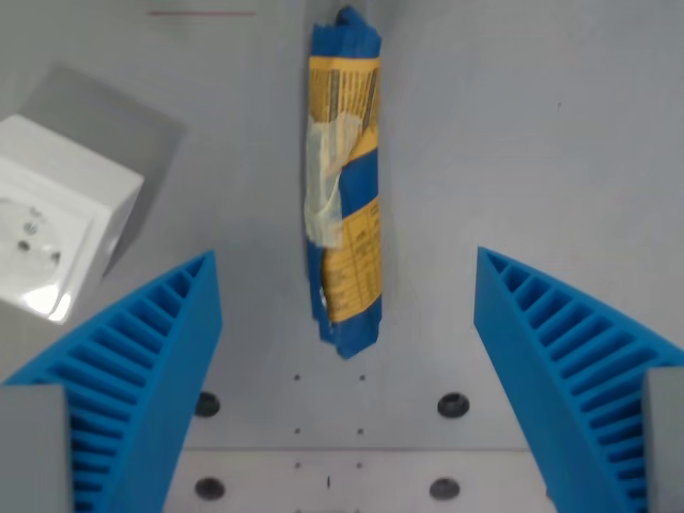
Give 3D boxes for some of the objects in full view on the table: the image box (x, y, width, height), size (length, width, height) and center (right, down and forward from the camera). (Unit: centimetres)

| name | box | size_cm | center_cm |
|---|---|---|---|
| blue and yellow wrapper | [308, 7, 74, 352] | [15.2, 3.4, 3.7] | [0.0, -2.9, 29.6] |

